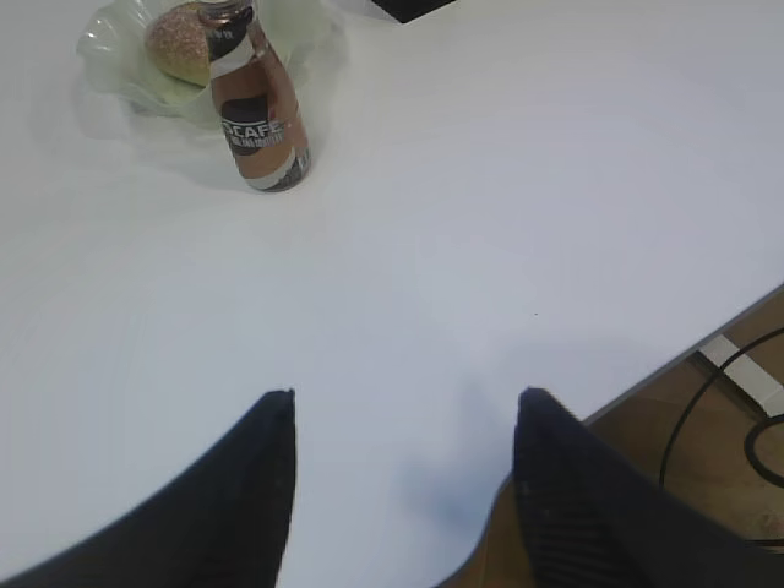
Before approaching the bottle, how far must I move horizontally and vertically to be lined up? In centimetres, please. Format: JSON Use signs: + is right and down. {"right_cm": -9.7, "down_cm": -3.8}
